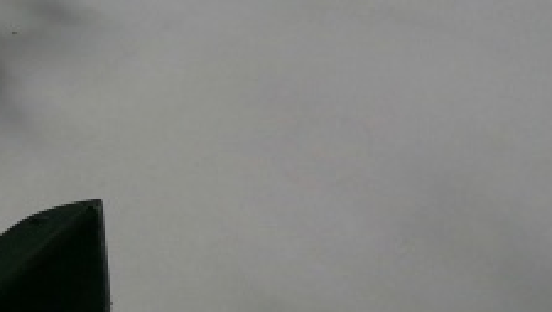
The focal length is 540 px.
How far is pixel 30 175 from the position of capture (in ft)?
0.921

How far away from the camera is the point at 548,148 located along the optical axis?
0.646 ft

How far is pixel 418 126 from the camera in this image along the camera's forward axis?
0.736ft

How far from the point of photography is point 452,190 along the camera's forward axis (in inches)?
7.79

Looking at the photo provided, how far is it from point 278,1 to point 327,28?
4.8 centimetres

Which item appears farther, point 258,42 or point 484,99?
point 258,42

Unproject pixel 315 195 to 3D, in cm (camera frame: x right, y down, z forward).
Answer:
(1.6, 1.6, 21.6)

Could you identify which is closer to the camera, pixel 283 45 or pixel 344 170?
pixel 344 170

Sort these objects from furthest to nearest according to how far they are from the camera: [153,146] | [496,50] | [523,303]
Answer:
[153,146]
[496,50]
[523,303]

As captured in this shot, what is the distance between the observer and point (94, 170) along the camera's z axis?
269 mm

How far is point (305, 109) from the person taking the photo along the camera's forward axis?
0.253m

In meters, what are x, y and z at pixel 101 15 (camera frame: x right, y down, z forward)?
(-0.120, -0.097, 0.380)

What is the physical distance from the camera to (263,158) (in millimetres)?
239

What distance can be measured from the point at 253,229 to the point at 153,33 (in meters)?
0.180

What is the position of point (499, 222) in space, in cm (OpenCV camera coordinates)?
(7.9, 2.3, 18.3)

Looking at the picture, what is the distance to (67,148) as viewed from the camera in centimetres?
28.7

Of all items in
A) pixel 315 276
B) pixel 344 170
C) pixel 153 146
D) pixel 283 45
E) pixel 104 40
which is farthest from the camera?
pixel 104 40

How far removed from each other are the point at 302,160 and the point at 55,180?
12.9 cm

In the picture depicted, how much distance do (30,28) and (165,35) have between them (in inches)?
4.98

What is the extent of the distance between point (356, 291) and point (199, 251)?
0.067 meters

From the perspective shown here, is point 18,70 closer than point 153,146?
No

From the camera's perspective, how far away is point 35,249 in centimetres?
7.1

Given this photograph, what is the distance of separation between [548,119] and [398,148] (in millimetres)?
60
